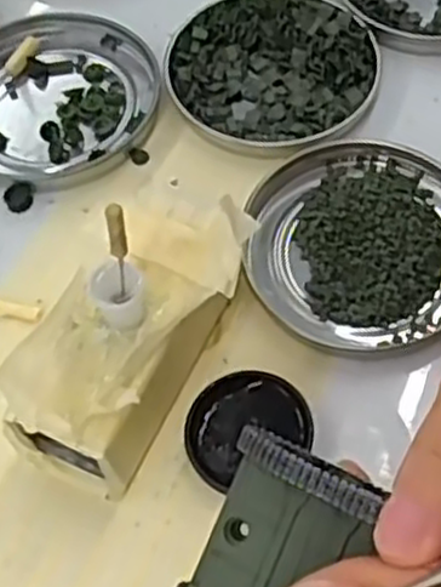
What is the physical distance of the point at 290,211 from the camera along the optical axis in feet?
0.971

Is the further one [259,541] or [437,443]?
[259,541]

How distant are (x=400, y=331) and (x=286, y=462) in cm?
9.1

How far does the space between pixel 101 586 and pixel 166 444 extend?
0.135 ft

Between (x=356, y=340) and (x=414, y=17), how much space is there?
0.145 m

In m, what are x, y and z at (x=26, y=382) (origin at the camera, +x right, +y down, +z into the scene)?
(-0.048, 0.022, 0.226)

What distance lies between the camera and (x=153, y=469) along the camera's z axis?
25.6 cm

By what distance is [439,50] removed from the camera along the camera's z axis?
323 mm

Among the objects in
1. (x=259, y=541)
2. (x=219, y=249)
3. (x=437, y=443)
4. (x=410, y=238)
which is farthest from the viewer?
(x=410, y=238)

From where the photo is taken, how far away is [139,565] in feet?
0.801

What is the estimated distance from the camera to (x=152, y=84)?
0.323 metres

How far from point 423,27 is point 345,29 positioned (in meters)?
0.035

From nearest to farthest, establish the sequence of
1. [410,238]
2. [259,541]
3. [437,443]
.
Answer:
[437,443] < [259,541] < [410,238]

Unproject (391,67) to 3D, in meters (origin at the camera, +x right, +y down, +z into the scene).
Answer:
(0.066, -0.087, 0.322)

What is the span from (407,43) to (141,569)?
8.29 inches

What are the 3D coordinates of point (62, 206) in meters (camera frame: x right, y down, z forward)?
(-0.054, -0.030, 0.303)

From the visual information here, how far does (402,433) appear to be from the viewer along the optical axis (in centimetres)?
25.6

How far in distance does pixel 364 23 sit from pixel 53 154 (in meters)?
0.127

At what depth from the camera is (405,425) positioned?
0.846 feet

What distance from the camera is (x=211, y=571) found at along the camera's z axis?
7.94 inches

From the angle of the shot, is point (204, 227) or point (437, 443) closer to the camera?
point (437, 443)

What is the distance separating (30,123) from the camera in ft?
1.050
